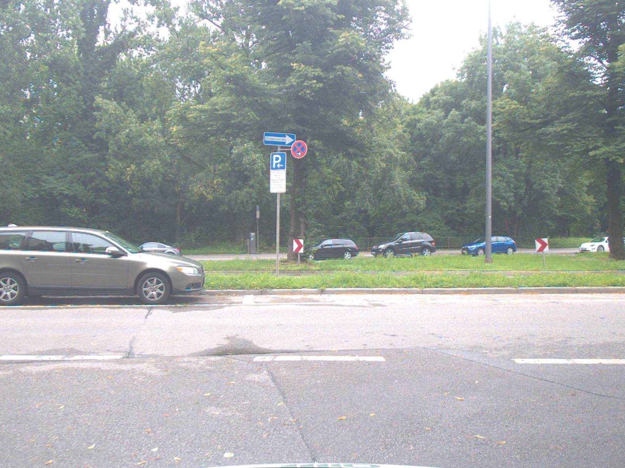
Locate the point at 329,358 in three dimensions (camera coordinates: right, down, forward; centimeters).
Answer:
(21, 144, 767)

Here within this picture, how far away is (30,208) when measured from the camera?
47.0 meters

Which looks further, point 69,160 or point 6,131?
point 69,160

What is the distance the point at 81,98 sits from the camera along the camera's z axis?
49746 millimetres

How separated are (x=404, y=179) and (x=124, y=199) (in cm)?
2253

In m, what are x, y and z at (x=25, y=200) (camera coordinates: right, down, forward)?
(-21.29, -2.40, 46.30)

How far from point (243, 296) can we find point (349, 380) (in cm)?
831

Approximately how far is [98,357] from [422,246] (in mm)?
38967

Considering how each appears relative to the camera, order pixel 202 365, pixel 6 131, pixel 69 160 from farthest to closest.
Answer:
1. pixel 69 160
2. pixel 6 131
3. pixel 202 365

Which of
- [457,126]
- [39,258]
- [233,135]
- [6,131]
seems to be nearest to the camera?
[39,258]

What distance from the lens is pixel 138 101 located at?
1947 inches

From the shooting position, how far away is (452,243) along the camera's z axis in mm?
57913

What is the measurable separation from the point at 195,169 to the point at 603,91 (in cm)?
3530

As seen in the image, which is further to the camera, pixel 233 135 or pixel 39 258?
pixel 233 135

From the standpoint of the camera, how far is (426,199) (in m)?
63.4

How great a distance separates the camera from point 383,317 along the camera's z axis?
11.3 meters

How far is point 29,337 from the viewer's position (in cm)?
911

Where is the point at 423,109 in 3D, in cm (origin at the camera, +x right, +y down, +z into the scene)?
(1103, -1184, 6302)

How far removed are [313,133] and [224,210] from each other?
80.8 feet

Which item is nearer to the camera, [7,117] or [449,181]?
[7,117]

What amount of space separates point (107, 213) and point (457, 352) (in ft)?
151

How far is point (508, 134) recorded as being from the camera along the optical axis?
3162cm

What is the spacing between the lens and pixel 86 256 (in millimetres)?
13936
